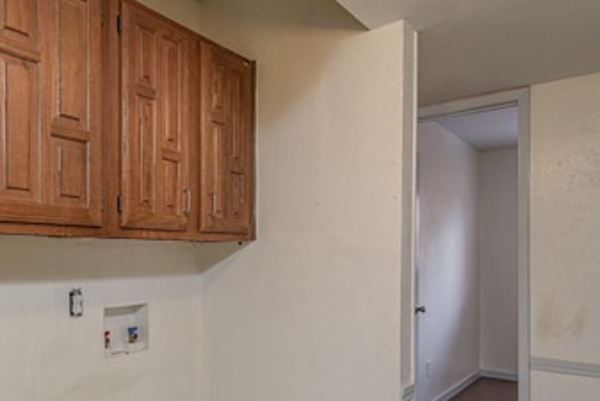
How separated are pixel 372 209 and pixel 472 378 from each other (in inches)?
161

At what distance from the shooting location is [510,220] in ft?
18.4

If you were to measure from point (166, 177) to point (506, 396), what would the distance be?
14.2 feet

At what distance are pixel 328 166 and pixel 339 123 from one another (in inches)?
6.7

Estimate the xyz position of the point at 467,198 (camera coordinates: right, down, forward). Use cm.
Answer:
(163, 2, 535)

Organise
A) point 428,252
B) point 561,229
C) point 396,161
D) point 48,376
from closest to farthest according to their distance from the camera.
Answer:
point 48,376
point 396,161
point 561,229
point 428,252

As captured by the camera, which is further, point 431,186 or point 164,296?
point 431,186

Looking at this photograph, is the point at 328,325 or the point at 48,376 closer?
the point at 48,376

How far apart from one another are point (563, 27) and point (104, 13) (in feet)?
5.52

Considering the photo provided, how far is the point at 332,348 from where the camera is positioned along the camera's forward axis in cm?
199

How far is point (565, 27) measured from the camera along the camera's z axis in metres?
2.14

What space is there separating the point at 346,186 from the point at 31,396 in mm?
1417

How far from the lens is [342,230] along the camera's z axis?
2.01 metres

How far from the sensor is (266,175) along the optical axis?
7.34ft

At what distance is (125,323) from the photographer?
1951 mm

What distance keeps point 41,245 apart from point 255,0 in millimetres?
1455

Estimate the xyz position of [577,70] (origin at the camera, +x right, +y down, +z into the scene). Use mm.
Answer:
(1243, -570, 2613)

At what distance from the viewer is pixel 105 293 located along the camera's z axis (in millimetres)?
1860

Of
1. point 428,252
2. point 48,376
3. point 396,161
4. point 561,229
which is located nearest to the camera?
point 48,376

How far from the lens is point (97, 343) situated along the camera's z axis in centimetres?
179

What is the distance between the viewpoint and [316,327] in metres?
2.03

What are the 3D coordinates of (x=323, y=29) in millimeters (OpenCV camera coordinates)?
(72, -675, 2140)

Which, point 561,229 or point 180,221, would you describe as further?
point 561,229
